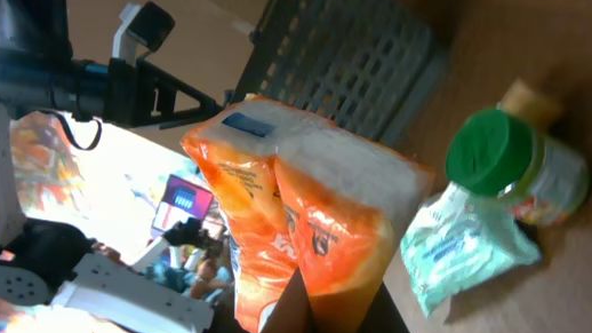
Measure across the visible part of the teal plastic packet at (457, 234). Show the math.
Real size ≈ 8.8 cm
Opposite edges: (438, 196), (481, 282)
Apparent size = √((481 − 438)² + (282 − 196)²) = 96 px
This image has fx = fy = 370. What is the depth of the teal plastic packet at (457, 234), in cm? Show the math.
Depth = focal length × real size ÷ apparent size = 370 × 8.8 ÷ 96 = 33.9 cm
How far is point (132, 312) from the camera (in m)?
0.49
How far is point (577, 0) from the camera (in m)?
0.37
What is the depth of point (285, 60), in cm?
53.7
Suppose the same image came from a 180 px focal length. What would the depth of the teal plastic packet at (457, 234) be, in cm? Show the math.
Depth = focal length × real size ÷ apparent size = 180 × 8.8 ÷ 96 = 16.5 cm
